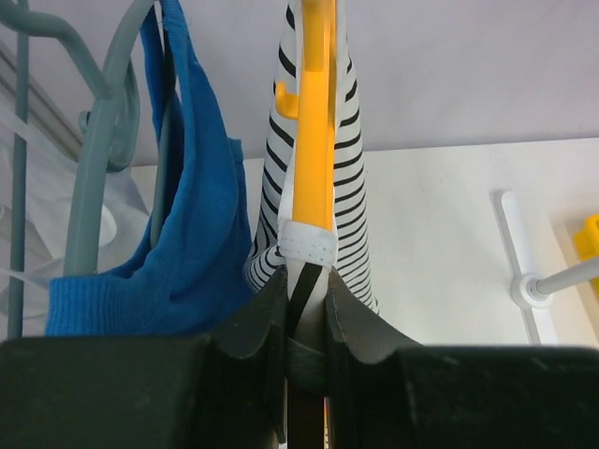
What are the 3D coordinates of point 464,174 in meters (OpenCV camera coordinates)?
(0.310, -0.098, 0.702)

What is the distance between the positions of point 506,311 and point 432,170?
282 mm

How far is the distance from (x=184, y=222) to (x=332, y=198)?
12.2cm

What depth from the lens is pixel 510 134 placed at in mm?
722

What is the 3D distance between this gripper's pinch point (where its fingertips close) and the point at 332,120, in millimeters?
61

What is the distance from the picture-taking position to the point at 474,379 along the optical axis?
0.03m

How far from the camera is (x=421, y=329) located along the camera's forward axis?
0.59 m

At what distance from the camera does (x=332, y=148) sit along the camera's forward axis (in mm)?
122

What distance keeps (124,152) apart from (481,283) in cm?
61.3

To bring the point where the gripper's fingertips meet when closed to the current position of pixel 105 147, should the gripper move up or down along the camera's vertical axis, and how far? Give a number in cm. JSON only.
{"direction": "up", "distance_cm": 4.9}

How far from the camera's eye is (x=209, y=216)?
238 millimetres

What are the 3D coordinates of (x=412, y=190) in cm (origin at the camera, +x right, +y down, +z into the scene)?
(20.3, -6.5, 68.5)

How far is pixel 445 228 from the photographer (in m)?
0.66

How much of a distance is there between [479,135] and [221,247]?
648mm

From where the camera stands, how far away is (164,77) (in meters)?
0.26

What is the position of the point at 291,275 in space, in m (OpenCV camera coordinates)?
(-0.004, 0.015, 0.110)

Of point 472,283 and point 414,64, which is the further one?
point 472,283

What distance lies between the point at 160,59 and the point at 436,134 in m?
0.58

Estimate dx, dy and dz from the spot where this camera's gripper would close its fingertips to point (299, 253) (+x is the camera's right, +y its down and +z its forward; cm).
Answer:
(-0.2, -1.1, -4.0)

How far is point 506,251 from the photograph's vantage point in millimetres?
644

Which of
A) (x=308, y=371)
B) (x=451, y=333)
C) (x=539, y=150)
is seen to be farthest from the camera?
(x=539, y=150)

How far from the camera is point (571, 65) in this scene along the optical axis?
0.57 metres

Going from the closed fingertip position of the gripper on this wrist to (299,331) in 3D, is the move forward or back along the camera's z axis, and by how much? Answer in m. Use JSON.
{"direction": "back", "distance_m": 0.043}

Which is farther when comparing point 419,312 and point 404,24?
point 419,312

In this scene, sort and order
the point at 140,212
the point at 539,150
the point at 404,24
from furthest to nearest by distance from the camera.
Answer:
the point at 539,150 > the point at 404,24 > the point at 140,212

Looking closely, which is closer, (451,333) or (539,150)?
(451,333)

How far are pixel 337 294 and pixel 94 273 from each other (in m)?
0.08
